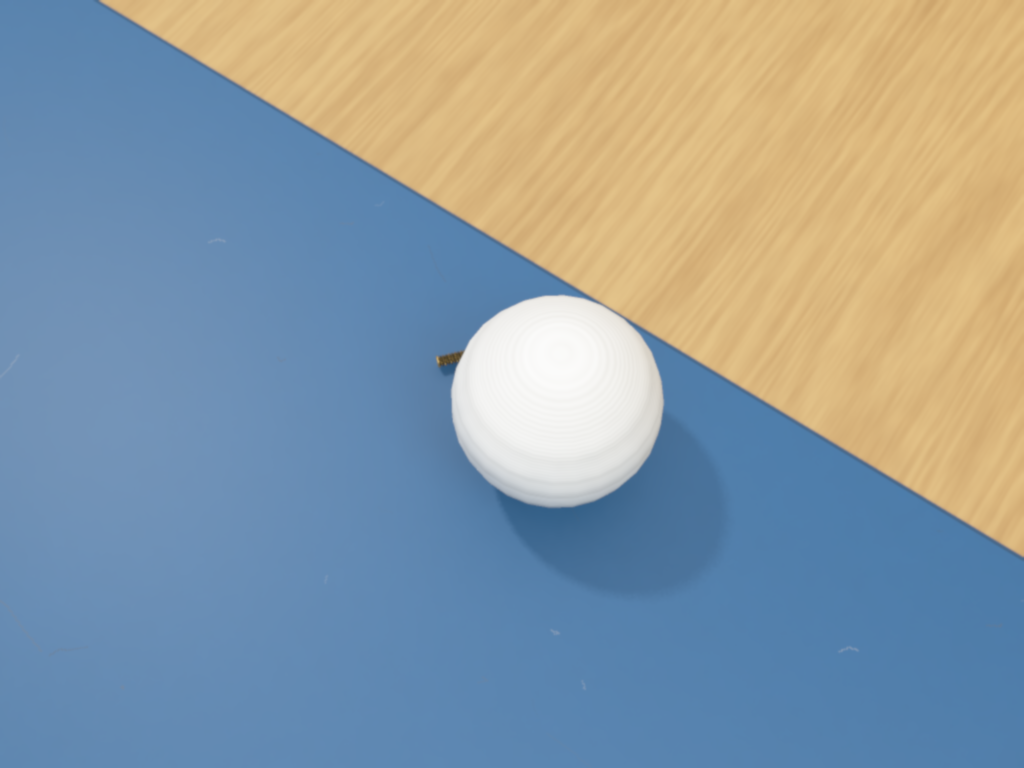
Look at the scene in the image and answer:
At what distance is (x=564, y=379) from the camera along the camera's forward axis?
232 mm

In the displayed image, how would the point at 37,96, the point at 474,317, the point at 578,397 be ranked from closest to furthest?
1. the point at 578,397
2. the point at 474,317
3. the point at 37,96

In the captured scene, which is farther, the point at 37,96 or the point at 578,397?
the point at 37,96

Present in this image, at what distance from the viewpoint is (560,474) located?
0.237 m

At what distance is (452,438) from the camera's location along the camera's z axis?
273 mm

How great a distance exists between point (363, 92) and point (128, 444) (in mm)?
1142

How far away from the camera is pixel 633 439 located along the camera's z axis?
0.783 ft

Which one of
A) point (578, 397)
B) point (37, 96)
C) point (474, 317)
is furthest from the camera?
point (37, 96)

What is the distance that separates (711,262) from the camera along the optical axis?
4.154 feet

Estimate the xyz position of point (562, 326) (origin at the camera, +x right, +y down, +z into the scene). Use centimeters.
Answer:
(1.0, -1.1, 23.7)

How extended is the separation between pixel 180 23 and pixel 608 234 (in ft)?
1.833

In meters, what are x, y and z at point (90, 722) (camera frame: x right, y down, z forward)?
(-0.085, 0.068, 0.246)

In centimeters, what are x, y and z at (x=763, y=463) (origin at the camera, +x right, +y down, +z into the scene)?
(5.6, 1.8, 27.1)

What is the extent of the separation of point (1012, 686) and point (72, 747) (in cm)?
19.0

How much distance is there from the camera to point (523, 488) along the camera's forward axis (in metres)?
0.242

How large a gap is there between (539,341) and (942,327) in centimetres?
108.8

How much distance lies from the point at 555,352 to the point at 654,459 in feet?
0.164

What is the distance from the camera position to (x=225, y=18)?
140.7 cm

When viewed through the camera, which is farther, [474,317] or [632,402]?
[474,317]

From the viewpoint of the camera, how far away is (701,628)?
0.255m

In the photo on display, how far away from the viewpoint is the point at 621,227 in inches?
50.57

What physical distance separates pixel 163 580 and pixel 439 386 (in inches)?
2.88
